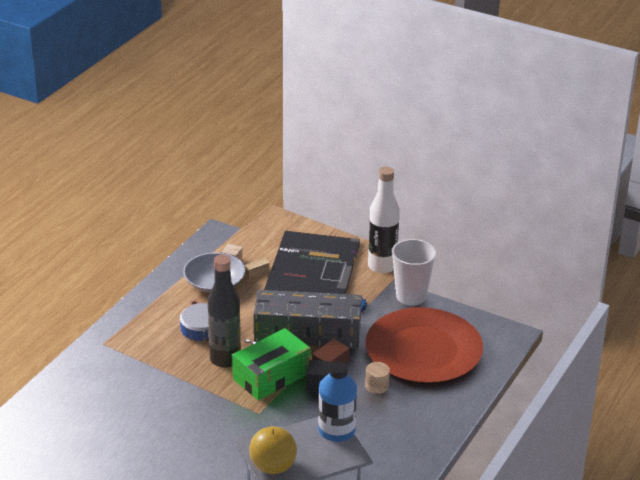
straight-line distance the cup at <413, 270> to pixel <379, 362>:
23 centimetres.
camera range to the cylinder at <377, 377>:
278 centimetres.
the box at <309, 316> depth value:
288 centimetres.
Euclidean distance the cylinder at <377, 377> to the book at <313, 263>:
41 centimetres.
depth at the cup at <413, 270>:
296 centimetres.
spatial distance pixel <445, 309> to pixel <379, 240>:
20 centimetres.
